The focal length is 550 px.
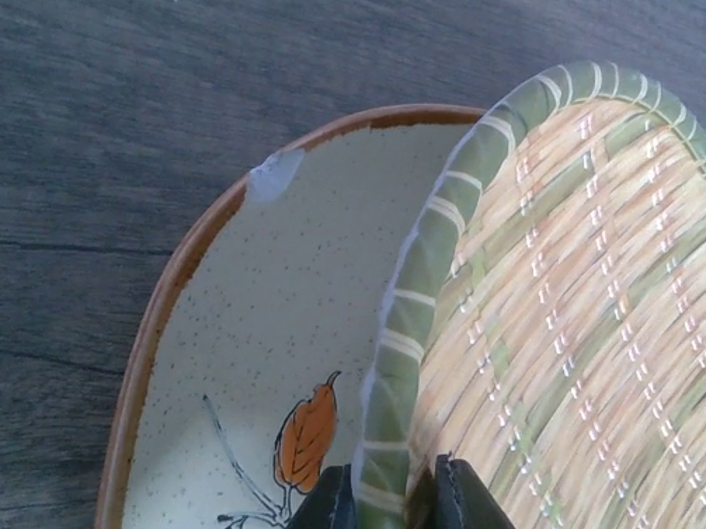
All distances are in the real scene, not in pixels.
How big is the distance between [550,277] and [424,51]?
3.38 inches

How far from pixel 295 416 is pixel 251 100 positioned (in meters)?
0.081

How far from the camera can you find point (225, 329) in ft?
0.418

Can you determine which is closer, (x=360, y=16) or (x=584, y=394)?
(x=584, y=394)

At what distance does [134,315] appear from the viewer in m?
0.127

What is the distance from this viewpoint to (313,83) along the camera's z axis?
15.5 centimetres

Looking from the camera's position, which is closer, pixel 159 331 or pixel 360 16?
pixel 159 331

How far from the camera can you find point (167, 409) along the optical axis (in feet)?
0.395

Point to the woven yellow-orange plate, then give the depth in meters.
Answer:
(598, 364), 0.142 meters

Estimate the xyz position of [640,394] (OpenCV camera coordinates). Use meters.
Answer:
(0.082, 0.037, 0.149)

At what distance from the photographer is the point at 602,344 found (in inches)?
5.64

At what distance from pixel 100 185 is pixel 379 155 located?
0.226 ft

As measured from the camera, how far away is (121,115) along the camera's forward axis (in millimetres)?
132

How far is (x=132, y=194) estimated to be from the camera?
13.1cm

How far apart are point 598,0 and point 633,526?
0.192 metres

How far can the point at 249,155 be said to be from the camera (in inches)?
5.68

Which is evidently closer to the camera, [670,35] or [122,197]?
[122,197]

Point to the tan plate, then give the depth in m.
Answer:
(240, 364), 0.127 m

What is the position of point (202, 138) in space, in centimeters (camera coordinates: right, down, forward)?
(-3.7, -3.1, 14.0)

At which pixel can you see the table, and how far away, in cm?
[107, 82], 13.2 cm
